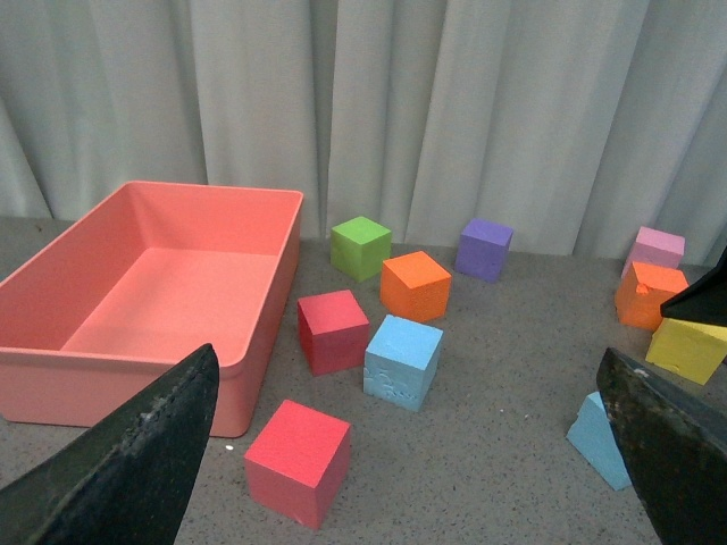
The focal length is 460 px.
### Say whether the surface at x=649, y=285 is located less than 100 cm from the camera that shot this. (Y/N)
Y

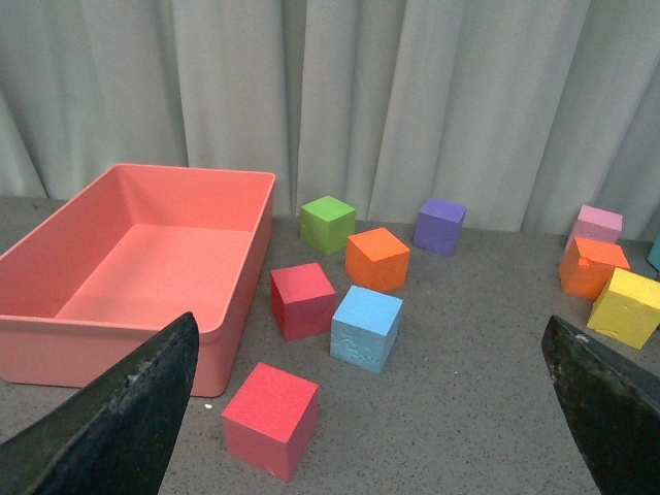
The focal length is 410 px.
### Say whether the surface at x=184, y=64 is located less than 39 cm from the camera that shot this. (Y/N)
N

